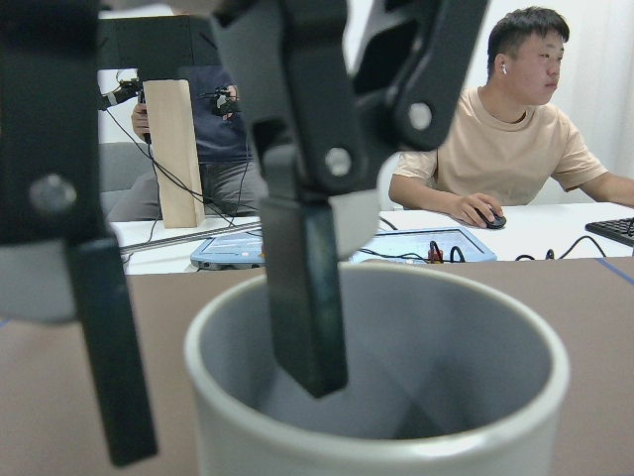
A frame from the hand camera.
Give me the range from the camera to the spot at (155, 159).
1229 mm.
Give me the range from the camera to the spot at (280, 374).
139 mm.
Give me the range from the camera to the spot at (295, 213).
89 mm.
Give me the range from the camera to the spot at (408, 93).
93 mm.
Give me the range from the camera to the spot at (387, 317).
141 mm.
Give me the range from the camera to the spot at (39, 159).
65 mm.
